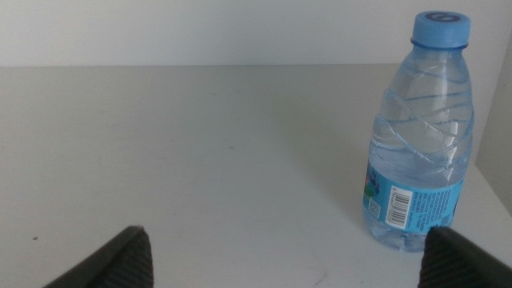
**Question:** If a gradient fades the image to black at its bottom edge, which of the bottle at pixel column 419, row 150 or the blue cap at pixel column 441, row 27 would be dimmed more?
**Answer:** The bottle.

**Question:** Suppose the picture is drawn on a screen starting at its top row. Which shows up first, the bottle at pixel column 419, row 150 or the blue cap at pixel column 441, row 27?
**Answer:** The blue cap.

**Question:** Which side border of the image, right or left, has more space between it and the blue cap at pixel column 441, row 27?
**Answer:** Left.

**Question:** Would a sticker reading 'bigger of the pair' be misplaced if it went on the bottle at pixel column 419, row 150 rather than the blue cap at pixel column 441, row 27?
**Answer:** No.

